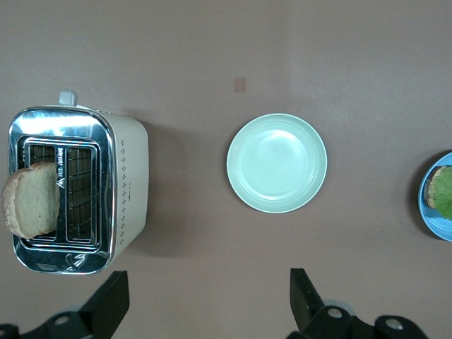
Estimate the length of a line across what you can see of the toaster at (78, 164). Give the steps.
True span ≈ 24.9 cm
Edge pixels: (78, 105), (78, 274)
Span in pixels = 274 - 105 = 169 px
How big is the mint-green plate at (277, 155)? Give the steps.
True span ≈ 20.0 cm
Edge pixels: (276, 113), (276, 212)
Span in pixels = 212 - 113 = 99 px
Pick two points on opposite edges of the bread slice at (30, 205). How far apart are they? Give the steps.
True span ≈ 9.5 cm
Edge pixels: (26, 168), (35, 235)
Span in pixels = √((35 - 26)² + (235 - 168)²) = 68 px
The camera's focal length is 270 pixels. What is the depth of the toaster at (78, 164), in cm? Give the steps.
Depth = focal length · true span / span in pixels = 270 · 24.9 / 169 = 39.8 cm
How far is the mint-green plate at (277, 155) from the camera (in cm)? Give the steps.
Depth = focal length · true span / span in pixels = 270 · 20.0 / 99 = 54.5 cm
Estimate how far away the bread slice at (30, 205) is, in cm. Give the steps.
Depth = focal length · true span / span in pixels = 270 · 9.5 / 68 = 37.7 cm
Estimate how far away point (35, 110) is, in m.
0.375
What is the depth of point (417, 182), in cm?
56.9
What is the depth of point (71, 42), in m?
0.535
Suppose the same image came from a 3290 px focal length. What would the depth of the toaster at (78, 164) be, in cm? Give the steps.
Depth = focal length · true span / span in pixels = 3290 · 24.9 / 169 = 484.7 cm
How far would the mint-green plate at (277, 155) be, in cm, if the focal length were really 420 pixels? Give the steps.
Depth = focal length · true span / span in pixels = 420 · 20.0 / 99 = 84.8 cm
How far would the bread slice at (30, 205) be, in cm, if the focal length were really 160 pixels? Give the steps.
Depth = focal length · true span / span in pixels = 160 · 9.5 / 68 = 22.4 cm
